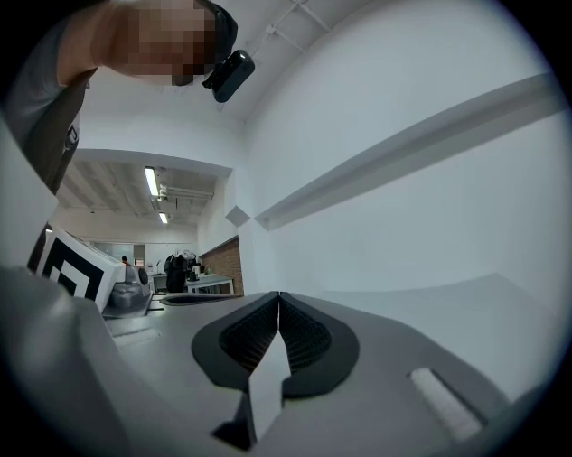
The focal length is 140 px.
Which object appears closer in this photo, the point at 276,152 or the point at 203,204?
the point at 276,152

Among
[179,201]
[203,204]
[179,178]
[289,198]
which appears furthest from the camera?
[203,204]

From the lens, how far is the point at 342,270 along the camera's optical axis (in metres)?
0.831

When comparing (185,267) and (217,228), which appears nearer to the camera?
(185,267)

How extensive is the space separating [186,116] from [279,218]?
5.865 feet

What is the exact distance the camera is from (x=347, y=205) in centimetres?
80.2

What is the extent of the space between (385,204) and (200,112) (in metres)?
2.319

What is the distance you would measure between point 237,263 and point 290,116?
7.314 feet

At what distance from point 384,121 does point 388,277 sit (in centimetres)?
79.5

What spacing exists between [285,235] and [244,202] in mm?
557

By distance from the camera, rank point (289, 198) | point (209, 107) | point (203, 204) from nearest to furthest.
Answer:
point (289, 198), point (209, 107), point (203, 204)

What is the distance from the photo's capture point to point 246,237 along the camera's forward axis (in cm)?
146.2

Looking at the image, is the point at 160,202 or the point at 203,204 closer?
the point at 160,202

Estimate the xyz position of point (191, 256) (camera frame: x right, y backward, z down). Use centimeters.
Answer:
(-126.9, -158.2, 39.3)

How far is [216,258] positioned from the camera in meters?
3.339

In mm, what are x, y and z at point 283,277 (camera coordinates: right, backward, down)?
(-25, -1272, 477)

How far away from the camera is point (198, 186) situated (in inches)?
127.29

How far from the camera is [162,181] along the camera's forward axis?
2489 millimetres

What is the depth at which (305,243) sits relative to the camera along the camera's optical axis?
1.065 m

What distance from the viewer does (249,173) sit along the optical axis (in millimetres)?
1485

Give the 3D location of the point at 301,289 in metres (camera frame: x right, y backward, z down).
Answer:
(0.131, -1.092, 0.516)

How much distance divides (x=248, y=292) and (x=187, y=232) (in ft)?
19.566

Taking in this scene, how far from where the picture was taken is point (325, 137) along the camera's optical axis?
28.54 inches
